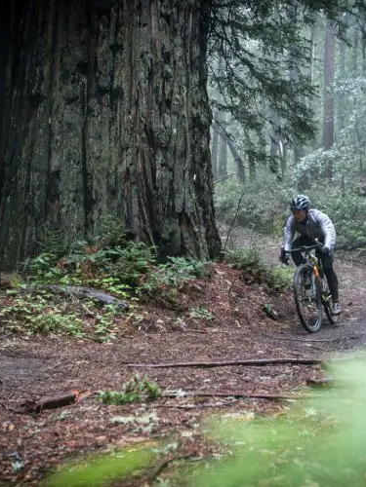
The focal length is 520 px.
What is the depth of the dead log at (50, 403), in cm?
342.4
